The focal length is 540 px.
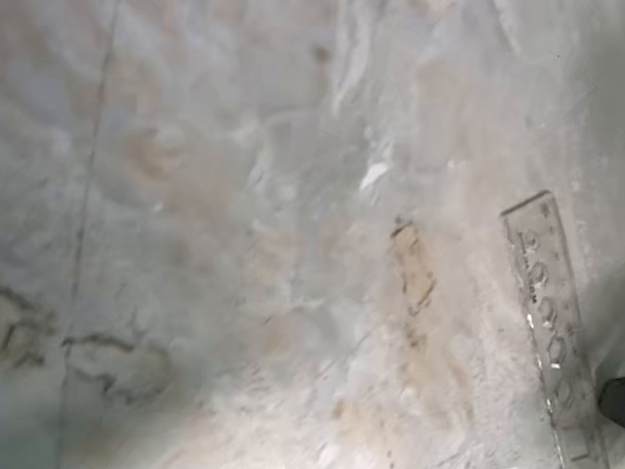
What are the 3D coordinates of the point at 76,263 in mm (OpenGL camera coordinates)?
(-50, -7, -130)

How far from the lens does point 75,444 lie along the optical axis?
126mm

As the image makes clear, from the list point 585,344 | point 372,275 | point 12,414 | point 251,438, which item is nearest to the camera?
point 12,414

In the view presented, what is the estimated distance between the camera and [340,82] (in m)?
0.165

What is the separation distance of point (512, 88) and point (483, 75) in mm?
15

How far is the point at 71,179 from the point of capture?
13.1cm

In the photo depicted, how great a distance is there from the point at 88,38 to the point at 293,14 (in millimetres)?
52

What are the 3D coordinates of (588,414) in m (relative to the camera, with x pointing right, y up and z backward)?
(0.122, -0.074, -0.214)

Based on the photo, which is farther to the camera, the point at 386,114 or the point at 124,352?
the point at 386,114

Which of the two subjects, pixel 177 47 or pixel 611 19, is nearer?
pixel 177 47

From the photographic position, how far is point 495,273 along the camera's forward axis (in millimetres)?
191

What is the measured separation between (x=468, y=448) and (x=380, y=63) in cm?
12.4

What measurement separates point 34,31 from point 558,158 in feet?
0.569

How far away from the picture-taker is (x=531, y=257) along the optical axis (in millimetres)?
201

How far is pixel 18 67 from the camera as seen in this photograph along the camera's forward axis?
0.423 ft

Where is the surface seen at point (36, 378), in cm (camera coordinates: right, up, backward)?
(-5.7, -3.0, -12.4)

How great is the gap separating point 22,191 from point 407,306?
0.339 feet

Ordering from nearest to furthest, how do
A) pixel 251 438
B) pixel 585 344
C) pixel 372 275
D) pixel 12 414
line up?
pixel 12 414, pixel 251 438, pixel 372 275, pixel 585 344

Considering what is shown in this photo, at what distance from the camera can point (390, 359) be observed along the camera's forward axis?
16.7 centimetres

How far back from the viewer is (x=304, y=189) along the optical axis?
157 millimetres

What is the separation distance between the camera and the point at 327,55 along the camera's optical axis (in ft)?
0.536

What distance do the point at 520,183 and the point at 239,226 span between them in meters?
0.111

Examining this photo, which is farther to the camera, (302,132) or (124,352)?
(302,132)
